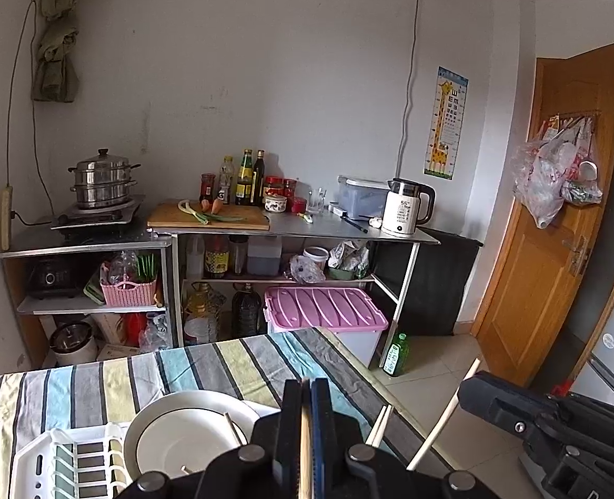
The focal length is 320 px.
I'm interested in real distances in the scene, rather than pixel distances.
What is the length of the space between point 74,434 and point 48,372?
165 mm

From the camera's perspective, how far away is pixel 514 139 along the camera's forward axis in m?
1.595

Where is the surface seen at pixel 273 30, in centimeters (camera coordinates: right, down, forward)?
(-15.2, -108.1, 130.8)

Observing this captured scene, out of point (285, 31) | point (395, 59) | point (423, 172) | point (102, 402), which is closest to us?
point (102, 402)

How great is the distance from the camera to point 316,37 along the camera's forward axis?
1372 mm

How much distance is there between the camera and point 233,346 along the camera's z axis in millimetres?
537

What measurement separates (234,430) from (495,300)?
2.039 meters

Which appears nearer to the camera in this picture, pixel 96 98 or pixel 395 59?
pixel 96 98

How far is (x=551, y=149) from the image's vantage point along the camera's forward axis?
45.75 inches

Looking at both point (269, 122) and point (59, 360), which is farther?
point (269, 122)

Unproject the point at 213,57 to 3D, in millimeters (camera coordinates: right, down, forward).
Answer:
(-421, -915, 1279)

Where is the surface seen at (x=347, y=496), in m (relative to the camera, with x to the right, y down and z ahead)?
(0.010, 0.057, 0.059)

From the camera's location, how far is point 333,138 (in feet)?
5.131

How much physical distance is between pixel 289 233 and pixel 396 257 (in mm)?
696

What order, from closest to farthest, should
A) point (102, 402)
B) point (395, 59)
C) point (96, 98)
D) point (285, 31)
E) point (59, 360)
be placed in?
1. point (102, 402)
2. point (59, 360)
3. point (96, 98)
4. point (285, 31)
5. point (395, 59)

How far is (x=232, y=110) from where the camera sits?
1390mm

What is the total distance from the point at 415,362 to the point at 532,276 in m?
0.831

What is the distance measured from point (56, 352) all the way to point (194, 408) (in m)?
1.200

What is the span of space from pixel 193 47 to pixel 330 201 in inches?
40.86

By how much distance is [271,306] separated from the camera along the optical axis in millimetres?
1426

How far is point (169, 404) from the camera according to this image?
0.302m

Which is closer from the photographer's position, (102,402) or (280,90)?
(102,402)

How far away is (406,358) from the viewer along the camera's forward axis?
1701 mm
